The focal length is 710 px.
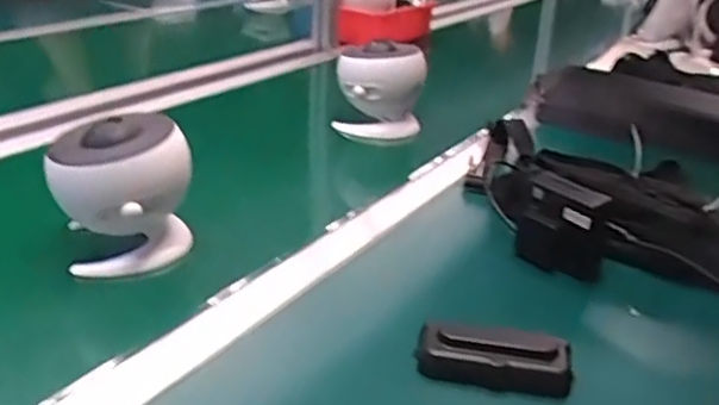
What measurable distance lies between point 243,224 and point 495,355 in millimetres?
1292

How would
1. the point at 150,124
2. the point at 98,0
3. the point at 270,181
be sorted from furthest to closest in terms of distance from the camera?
1. the point at 98,0
2. the point at 270,181
3. the point at 150,124

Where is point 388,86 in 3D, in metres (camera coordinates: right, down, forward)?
(0.037, -0.145, 0.892)

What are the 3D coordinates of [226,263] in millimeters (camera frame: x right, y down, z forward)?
(-336, 155, 1802)

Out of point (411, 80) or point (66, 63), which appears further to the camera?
point (66, 63)

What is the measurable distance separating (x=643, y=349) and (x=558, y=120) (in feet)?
1.59

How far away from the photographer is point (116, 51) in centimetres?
193.6

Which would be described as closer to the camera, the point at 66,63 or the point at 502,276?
the point at 502,276

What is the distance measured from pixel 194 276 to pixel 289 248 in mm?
248

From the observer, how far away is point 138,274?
0.59 m

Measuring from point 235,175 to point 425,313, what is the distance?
1.07 m

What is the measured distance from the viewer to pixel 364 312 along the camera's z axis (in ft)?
1.95

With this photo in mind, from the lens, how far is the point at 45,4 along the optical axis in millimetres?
1797

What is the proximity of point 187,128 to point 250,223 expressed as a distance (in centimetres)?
31.8

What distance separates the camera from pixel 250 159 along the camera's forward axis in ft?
5.24

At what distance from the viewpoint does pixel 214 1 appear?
184.4cm

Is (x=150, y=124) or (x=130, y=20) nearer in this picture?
(x=150, y=124)

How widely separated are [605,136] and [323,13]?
2.058 feet

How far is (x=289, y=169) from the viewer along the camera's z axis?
5.291ft

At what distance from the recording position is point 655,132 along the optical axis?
89.8cm

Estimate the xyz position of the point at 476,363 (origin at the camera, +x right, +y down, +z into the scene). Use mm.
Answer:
(80, 111, 488)

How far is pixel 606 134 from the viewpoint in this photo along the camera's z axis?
3.206ft

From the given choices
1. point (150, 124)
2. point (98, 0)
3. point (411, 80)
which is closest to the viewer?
point (150, 124)
